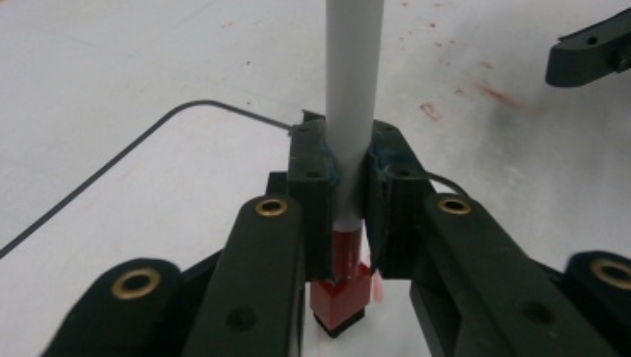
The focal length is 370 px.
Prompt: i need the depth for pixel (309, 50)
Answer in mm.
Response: 251 mm

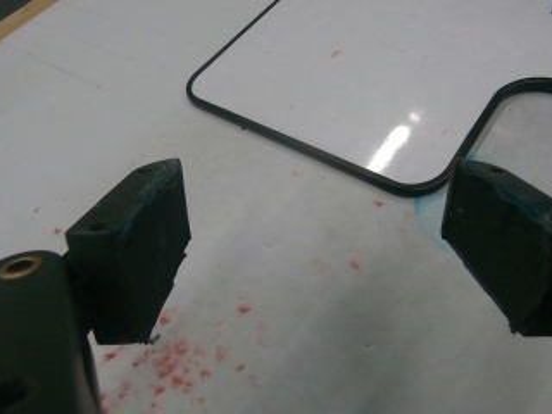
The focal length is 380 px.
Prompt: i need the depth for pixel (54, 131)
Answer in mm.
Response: 239 mm

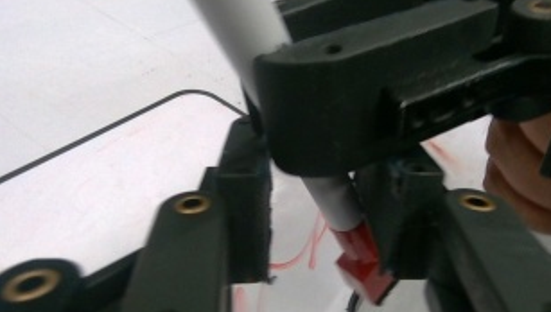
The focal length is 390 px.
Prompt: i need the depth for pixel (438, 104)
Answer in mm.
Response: 67 mm

